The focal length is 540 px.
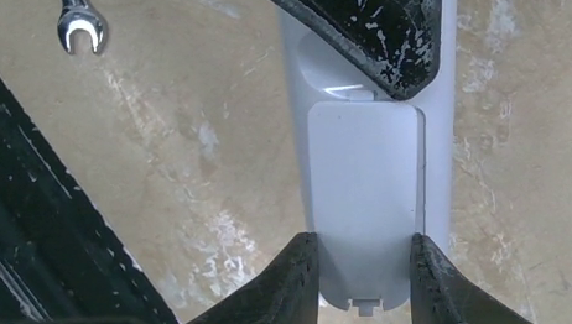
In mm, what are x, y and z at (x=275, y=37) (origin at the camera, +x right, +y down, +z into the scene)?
(-5, -66, 291)

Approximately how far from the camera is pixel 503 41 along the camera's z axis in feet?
0.900

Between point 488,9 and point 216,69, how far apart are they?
15.0 cm

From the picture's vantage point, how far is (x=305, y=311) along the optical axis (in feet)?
0.308

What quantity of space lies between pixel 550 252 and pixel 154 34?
0.812 feet

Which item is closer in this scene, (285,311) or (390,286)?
(285,311)

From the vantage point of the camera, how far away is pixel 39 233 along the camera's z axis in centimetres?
32.0

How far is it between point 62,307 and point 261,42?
184 millimetres

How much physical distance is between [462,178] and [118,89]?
0.192 meters

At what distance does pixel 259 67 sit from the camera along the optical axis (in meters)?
0.294

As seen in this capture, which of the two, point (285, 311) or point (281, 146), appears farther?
point (281, 146)

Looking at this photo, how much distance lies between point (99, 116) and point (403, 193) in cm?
21.5

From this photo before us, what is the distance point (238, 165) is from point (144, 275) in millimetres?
82

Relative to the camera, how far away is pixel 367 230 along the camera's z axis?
0.144m

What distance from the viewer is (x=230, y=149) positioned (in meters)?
0.300

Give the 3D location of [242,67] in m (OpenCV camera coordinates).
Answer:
(-0.022, -0.051, 0.295)

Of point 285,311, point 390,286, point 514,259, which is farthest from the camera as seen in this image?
point 514,259

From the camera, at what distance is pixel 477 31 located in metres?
0.276

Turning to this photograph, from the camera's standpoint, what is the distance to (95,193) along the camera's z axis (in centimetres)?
31.3

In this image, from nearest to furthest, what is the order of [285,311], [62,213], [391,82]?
[285,311]
[391,82]
[62,213]

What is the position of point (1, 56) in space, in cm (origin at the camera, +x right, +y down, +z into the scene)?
(-14.9, -5.7, 31.1)

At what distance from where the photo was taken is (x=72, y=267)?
0.320 metres

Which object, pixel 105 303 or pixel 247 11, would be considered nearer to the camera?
pixel 247 11
